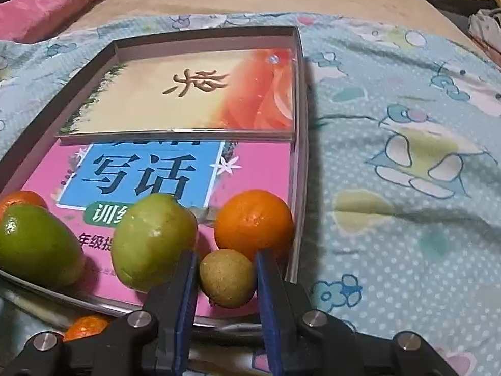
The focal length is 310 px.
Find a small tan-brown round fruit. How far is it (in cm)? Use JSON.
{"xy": [227, 277], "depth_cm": 10.6}
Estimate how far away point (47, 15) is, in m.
0.51
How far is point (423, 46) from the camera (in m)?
0.32
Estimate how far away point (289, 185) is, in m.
0.19
